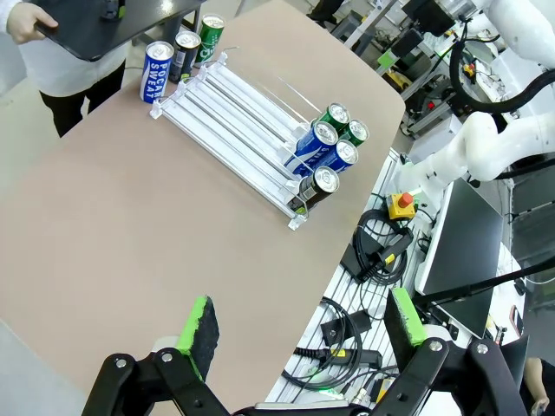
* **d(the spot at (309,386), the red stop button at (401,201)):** 592 mm
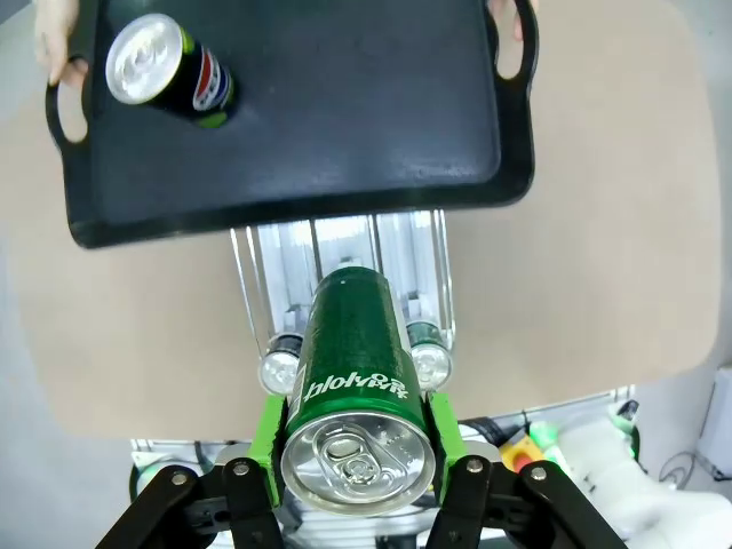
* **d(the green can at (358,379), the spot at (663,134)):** 600 mm
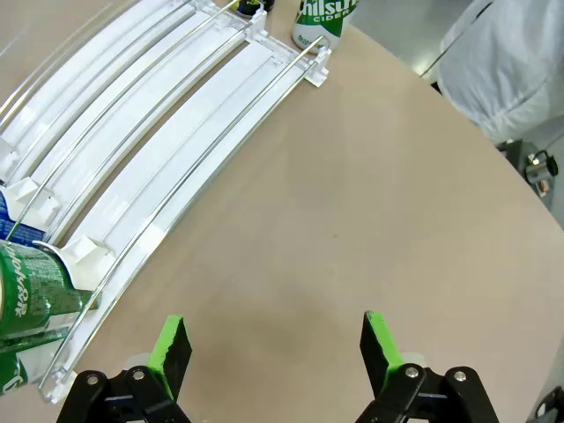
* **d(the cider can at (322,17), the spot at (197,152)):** 167 mm
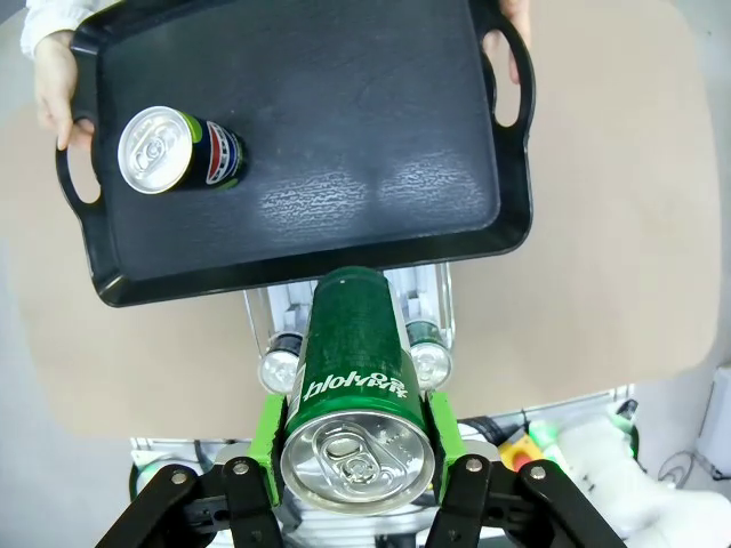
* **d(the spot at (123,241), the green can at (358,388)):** 330 mm
